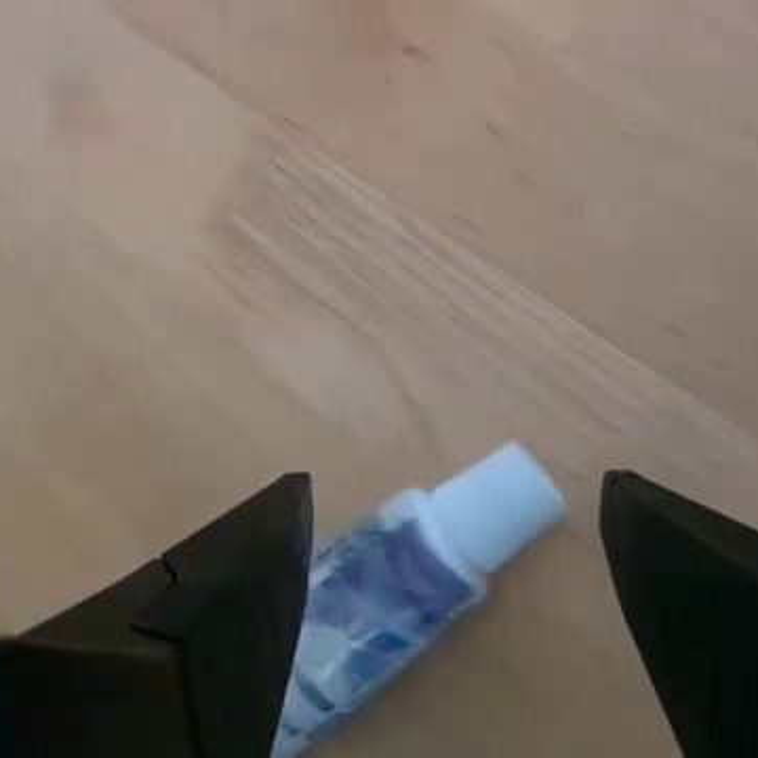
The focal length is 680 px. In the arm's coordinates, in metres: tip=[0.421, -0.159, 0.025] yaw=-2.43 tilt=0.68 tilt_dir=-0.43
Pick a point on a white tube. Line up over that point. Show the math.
White tube: pixel (417, 580)
Going straight down, the gripper lands at: (461, 502)
Gap right in the picture ≈ -0.007 m
Gap up in the picture ≈ -0.013 m
Picture right, in the arm's axes = (cos(yaw), sin(yaw)) = (cos(-2.43), sin(-2.43)) = (-0.757, -0.653)
Picture up, in the arm's axes = (-sin(yaw), cos(yaw)) = (0.653, -0.757)
Move = gap right * picture right + gap up * picture up = -0.007 * (-0.757, -0.653) + (-0.013) * (0.653, -0.757) = (-0.003, 0.014) m
Target = tip + move = (0.421, -0.159) + (-0.003, 0.014) = (0.418, -0.145) m
Distance to move = sqrt((-0.003)^2 + 0.014^2) = 0.014 m
Already lined up (within 0.02 m)? 0.014 < 0.02, so yes
